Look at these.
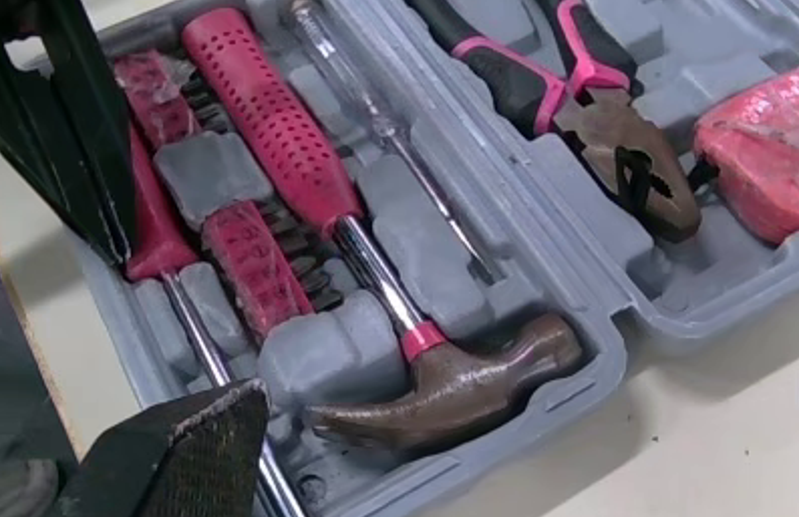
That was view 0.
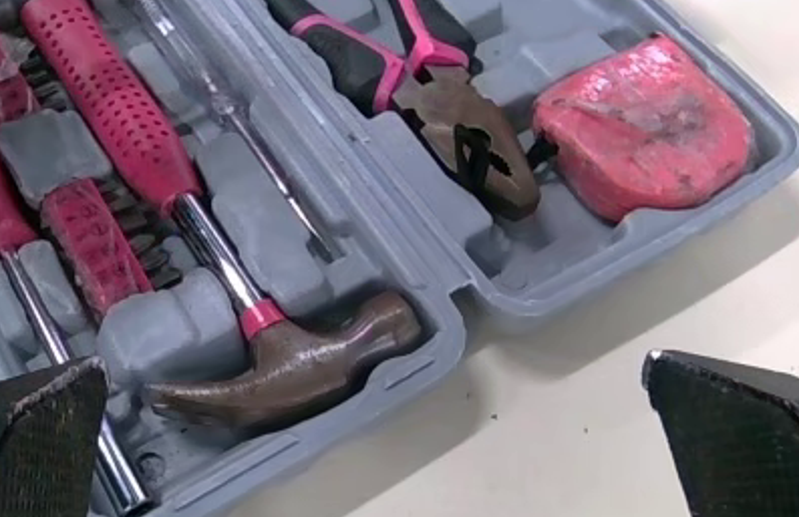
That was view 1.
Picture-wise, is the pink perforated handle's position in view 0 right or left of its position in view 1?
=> Right.
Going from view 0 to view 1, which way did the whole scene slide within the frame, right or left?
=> Left.
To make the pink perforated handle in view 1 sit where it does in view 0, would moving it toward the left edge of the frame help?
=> No.
